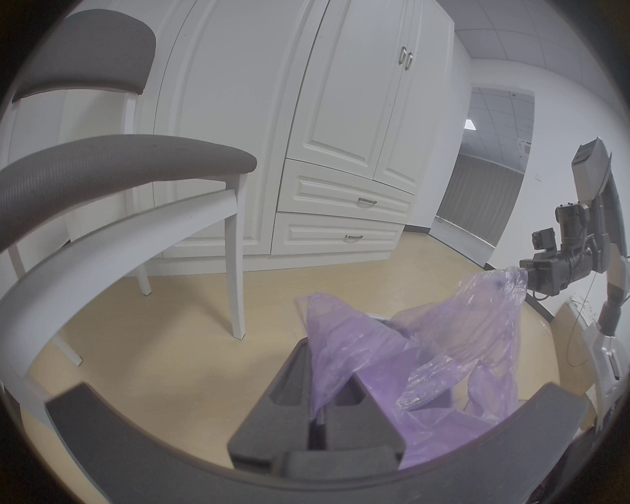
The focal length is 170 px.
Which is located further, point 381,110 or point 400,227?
point 400,227

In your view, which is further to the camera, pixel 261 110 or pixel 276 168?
pixel 276 168

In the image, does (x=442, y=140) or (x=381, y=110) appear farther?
(x=442, y=140)

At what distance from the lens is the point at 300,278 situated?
2.350 feet

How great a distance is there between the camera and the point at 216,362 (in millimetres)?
334

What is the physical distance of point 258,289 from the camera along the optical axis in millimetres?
596

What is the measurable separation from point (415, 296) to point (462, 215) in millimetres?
6479

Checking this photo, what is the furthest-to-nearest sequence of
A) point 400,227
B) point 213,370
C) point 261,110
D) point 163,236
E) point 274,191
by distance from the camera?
1. point 400,227
2. point 274,191
3. point 261,110
4. point 213,370
5. point 163,236

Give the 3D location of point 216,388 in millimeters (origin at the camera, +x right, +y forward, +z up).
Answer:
(-218, 279, -301)

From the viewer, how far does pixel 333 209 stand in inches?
26.83

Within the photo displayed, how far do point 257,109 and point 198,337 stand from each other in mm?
655

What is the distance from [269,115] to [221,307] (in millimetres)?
604

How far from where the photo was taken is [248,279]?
2.077 ft

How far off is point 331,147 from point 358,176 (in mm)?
168

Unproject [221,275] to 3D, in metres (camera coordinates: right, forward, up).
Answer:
(-0.362, 0.610, -0.087)

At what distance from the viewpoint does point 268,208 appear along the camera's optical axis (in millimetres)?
564

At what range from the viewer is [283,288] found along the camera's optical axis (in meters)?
0.64

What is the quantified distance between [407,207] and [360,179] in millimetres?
414

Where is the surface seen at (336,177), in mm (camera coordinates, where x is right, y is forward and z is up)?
(82, 607, 286)

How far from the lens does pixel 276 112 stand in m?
0.41

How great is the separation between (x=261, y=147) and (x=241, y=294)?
419 mm

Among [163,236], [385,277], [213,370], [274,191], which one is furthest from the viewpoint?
[385,277]

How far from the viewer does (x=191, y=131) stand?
1.104 ft
